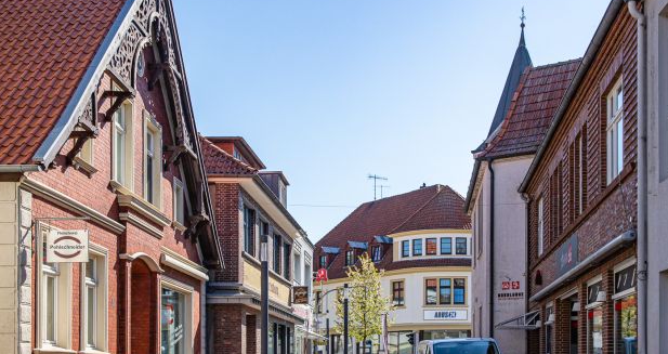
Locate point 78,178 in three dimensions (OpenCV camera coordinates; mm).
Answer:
(-4125, 17, 17654)

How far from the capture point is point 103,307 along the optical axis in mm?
19343

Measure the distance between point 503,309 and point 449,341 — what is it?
32.9ft

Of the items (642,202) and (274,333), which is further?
(274,333)

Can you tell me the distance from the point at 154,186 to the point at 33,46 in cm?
624

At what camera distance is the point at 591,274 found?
1917cm

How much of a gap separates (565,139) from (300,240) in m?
25.2

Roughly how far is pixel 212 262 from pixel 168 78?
664 cm

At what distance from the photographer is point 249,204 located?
32665mm

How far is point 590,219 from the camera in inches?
746

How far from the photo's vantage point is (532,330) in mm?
32042

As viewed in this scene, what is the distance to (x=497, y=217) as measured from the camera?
34.5 m

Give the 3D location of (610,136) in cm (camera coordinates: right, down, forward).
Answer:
(440, -64, 1781)

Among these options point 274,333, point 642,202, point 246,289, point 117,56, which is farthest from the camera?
point 274,333

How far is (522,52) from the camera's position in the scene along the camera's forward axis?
4800 cm

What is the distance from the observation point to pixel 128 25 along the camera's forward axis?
19.2 m

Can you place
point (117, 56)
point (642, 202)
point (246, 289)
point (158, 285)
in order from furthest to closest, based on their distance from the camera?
1. point (246, 289)
2. point (158, 285)
3. point (117, 56)
4. point (642, 202)

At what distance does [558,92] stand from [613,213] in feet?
60.3

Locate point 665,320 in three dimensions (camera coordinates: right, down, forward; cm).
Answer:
(397, 173, 1339)

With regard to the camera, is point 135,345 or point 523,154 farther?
point 523,154

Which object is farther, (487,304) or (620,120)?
(487,304)

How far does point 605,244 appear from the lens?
17150 mm

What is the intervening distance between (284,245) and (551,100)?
12016mm
